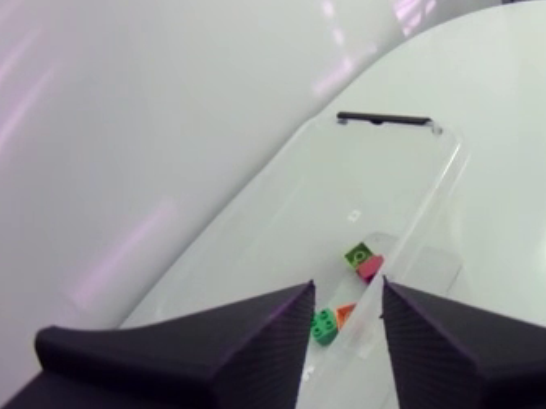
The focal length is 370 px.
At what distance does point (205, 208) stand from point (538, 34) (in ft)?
2.55

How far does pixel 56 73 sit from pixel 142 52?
150 millimetres

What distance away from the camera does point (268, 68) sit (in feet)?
2.25

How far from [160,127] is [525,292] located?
59.1 centimetres

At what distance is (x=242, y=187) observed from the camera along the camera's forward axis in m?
0.74

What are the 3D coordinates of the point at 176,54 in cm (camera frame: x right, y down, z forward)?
(-17.4, -25.1, 58.0)

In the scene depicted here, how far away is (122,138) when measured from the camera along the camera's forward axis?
57.7 centimetres

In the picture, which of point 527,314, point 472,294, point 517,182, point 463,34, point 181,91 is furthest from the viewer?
point 463,34

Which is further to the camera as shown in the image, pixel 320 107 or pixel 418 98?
pixel 320 107

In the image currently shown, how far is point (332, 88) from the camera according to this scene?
0.78 m

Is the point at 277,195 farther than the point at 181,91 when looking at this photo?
No

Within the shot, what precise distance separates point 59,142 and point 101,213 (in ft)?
0.47

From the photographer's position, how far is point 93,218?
0.59 metres

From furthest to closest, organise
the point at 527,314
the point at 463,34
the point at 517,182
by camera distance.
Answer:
the point at 463,34 → the point at 517,182 → the point at 527,314

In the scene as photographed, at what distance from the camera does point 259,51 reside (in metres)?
0.66

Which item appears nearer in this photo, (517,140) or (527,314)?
(527,314)

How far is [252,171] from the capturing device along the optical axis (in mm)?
738

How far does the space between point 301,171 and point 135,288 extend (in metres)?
0.45

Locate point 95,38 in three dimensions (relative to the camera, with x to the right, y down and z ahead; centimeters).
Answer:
(-29.5, -25.4, 49.5)

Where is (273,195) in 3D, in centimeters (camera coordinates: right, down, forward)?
(0.1, -0.9, 38.2)

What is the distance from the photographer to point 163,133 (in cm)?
61.5

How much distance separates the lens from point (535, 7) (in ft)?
2.07

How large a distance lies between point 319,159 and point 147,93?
0.34 metres
